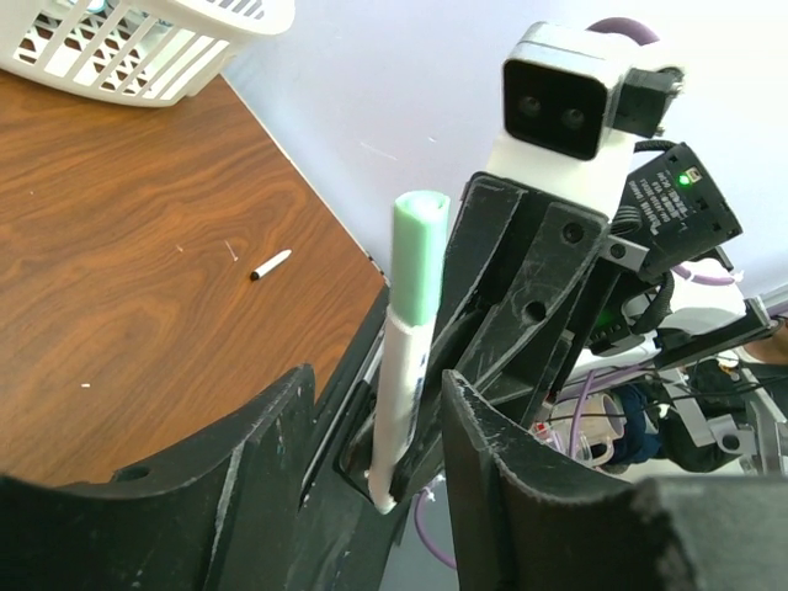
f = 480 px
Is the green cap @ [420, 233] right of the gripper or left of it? right
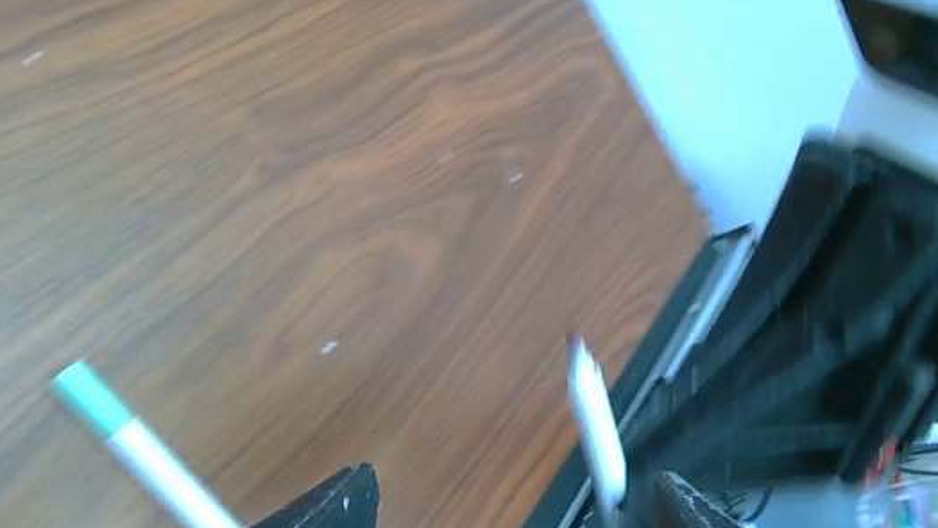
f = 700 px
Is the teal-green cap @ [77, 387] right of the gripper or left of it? left
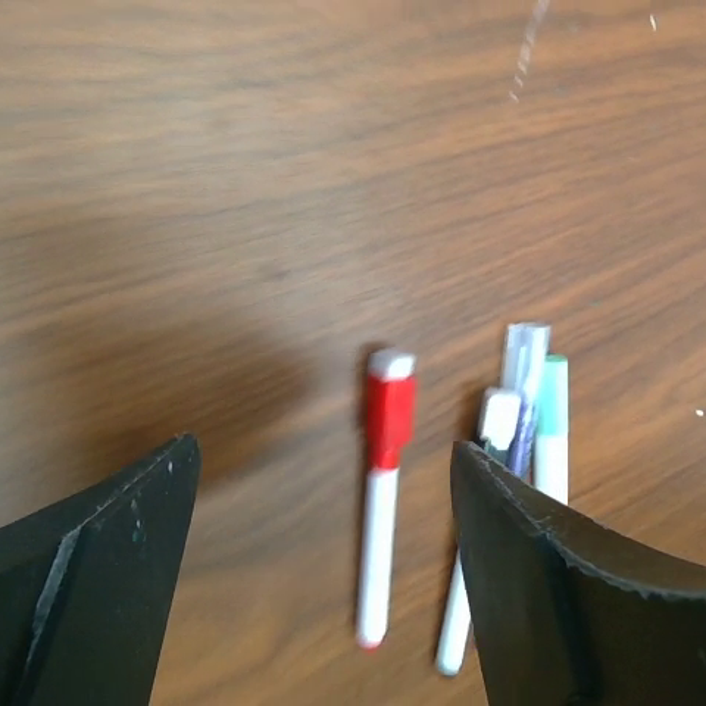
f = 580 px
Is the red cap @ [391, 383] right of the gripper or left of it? right
